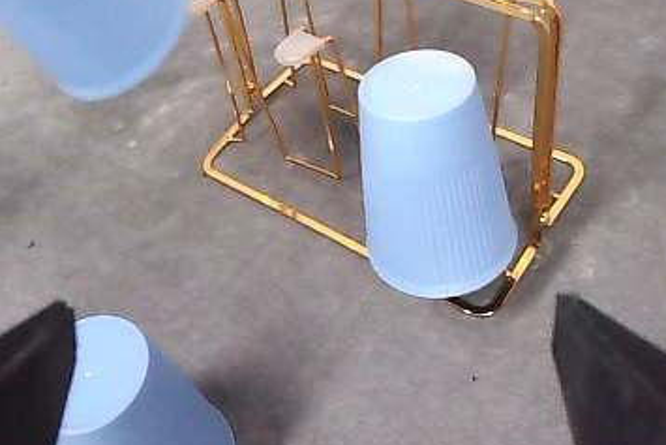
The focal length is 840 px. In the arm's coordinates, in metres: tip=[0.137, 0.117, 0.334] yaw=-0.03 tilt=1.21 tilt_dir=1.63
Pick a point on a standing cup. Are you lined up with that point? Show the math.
Standing cup: at (139, 434)
Going straight down, the gripper lands: below the picture
Error right in the picture ~ -0.125 m
Error up in the picture ~ 0.105 m
Picture right, in the arm's axes = (cos(yaw), sin(yaw)) = (cos(-0.03), sin(-0.03)) = (1.000, -0.030)
Picture up, in the arm's axes = (-sin(yaw), cos(yaw)) = (0.030, 1.000)
Move = error right * picture right + error up * picture up = -0.125 * (1.000, -0.030) + 0.105 * (0.030, 1.000) = (-0.122, 0.109) m
New position = tip + move = (0.137, 0.117) + (-0.122, 0.109) = (0.015, 0.226) m
Distance to move = sqrt((-0.122)**2 + 0.109**2) = 0.164 m
Lined up (within 0.02 m)? 0.164 >= 0.02, so no
